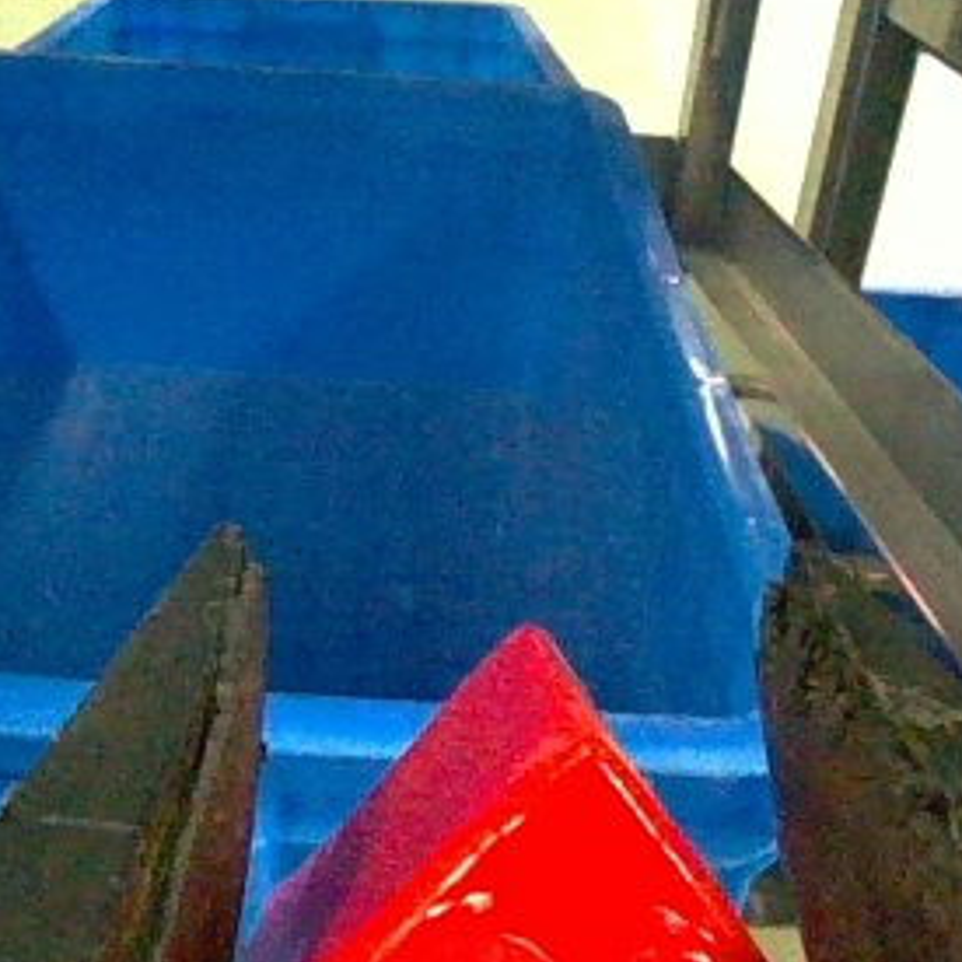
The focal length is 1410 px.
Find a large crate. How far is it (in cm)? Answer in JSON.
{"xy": [236, 29], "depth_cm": 107.4}
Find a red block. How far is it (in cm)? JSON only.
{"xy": [508, 918], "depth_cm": 7.3}
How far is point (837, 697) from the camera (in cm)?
8.2
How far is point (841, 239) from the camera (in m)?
1.082
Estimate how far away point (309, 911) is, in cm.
8.1
